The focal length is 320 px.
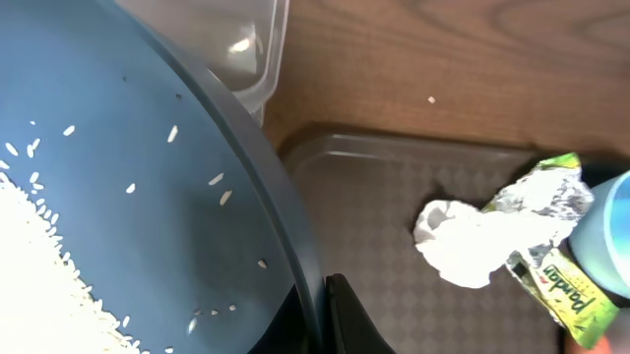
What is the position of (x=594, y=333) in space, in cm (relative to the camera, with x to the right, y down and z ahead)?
(22.2, 12.5, 25.4)

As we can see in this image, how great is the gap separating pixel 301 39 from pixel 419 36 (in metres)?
0.119

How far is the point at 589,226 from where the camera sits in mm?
263

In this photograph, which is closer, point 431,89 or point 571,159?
point 571,159

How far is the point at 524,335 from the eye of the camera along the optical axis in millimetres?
268

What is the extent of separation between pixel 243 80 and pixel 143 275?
19.1 centimetres

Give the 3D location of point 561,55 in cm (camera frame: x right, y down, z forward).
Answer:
(26.2, -13.2, 33.9)

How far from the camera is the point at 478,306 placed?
0.267m

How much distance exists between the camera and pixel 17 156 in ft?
0.449

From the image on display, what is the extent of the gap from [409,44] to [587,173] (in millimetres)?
216

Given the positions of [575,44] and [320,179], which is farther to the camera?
[575,44]

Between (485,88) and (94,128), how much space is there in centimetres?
32.6

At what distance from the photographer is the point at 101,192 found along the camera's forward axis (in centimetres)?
13.3

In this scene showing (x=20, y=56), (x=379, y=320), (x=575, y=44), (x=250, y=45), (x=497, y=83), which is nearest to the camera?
(x=20, y=56)

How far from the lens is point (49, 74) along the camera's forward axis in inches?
4.65

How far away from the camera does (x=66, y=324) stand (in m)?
0.145

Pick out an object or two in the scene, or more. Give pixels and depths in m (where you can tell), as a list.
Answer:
- plate (148, 197)
- tub (246, 59): 0.283 m

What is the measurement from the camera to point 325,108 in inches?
11.23
